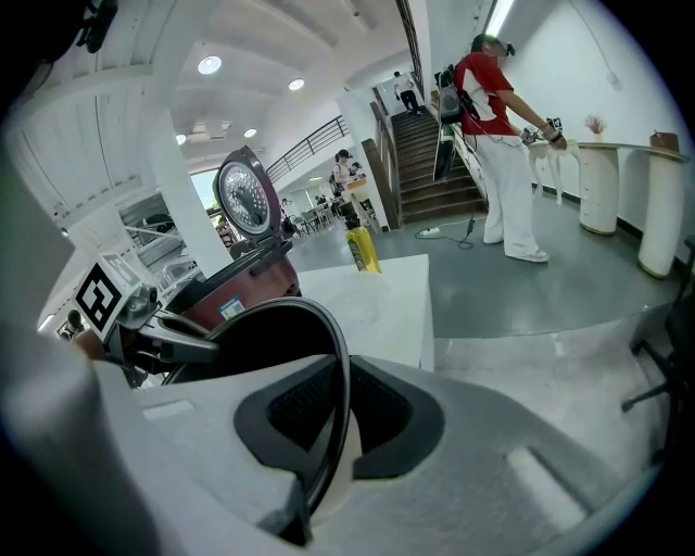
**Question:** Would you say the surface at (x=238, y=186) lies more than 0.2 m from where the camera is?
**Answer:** yep

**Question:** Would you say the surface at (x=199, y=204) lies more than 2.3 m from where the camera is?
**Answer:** nope

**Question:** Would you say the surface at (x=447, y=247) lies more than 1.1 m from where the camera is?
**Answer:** yep

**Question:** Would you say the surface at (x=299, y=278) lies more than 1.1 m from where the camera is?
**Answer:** nope

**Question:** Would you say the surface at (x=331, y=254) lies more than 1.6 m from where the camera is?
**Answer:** yep

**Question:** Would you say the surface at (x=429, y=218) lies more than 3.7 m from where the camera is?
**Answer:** nope

